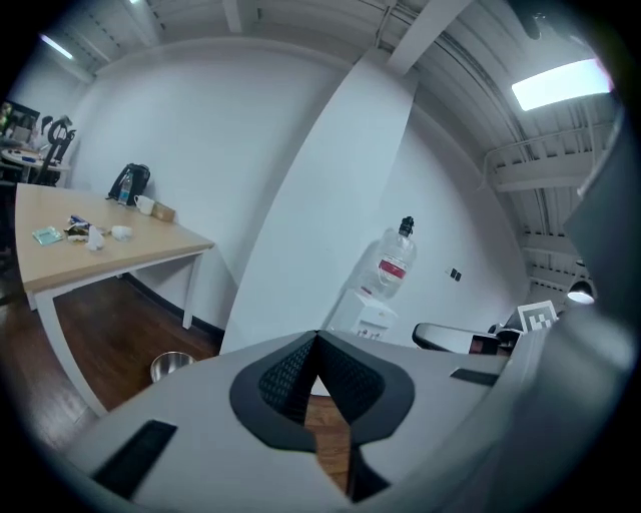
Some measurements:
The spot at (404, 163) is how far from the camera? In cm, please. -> 105.5 centimeters
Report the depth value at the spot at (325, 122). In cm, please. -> 71.4 centimeters
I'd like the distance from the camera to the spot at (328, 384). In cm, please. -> 8.4 centimeters
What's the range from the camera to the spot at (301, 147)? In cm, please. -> 71.9 centimeters
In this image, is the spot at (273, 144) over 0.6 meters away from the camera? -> yes
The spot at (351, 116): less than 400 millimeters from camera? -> no
